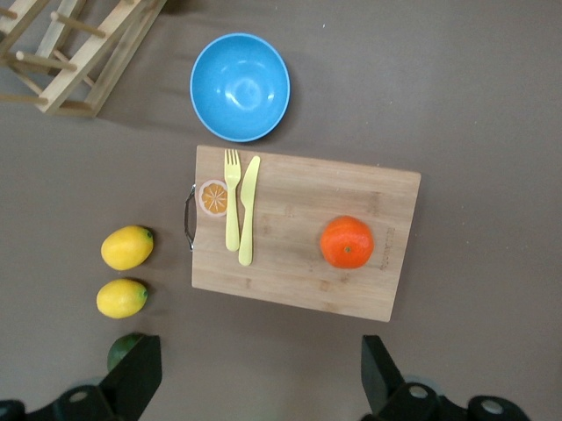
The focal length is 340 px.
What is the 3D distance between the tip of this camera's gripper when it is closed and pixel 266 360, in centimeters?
48.3

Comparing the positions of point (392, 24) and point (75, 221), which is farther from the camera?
point (75, 221)

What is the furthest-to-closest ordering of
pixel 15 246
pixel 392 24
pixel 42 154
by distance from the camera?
pixel 15 246, pixel 42 154, pixel 392 24

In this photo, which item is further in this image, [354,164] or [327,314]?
[327,314]

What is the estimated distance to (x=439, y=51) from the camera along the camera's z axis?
0.444 m

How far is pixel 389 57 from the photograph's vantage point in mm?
455

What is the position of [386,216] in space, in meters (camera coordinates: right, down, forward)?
(0.149, 0.003, 0.494)

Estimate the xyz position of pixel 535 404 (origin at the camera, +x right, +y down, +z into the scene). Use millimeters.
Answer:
(406, 308, 547)

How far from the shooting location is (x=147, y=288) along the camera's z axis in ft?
1.987

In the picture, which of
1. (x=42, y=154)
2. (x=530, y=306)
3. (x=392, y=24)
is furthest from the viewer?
(x=42, y=154)

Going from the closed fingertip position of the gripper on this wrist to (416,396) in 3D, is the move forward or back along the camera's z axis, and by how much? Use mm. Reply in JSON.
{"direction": "back", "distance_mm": 63}

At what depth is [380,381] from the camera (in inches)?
4.61

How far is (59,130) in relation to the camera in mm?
554

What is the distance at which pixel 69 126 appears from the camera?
550 mm

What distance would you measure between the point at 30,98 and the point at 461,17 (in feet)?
1.841

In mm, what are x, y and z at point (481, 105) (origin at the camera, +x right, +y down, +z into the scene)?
(265, -146, 452)

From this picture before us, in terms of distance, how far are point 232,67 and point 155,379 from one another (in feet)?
1.387

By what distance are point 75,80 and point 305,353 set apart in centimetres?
54.1

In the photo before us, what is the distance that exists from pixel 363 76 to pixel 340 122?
0.068 meters

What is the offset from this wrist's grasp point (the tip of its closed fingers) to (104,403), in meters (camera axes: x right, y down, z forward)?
(-0.043, -0.006, -0.064)

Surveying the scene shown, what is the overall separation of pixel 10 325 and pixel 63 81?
0.534 meters

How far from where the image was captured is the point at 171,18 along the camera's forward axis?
484 mm

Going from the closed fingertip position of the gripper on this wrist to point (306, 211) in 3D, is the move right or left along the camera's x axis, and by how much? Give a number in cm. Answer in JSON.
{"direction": "right", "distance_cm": 4.5}

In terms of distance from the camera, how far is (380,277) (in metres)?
0.520

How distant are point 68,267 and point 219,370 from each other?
33.7 cm

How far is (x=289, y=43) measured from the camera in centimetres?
46.9

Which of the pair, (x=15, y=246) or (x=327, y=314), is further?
(x=15, y=246)
